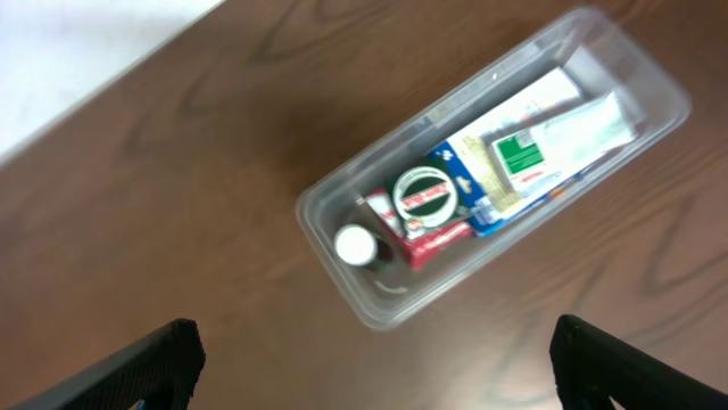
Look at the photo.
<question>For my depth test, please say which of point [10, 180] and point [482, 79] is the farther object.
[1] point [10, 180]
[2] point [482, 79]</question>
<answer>1</answer>
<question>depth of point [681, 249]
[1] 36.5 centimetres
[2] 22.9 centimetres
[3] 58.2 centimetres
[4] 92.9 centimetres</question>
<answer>1</answer>
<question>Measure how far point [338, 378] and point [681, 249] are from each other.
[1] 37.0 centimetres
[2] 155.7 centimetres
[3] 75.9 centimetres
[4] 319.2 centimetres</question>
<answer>1</answer>
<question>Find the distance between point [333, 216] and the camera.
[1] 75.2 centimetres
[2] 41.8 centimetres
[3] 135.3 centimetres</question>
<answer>2</answer>
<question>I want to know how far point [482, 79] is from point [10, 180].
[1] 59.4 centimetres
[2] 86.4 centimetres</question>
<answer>1</answer>
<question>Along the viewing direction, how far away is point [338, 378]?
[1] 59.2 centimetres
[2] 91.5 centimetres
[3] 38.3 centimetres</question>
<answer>3</answer>
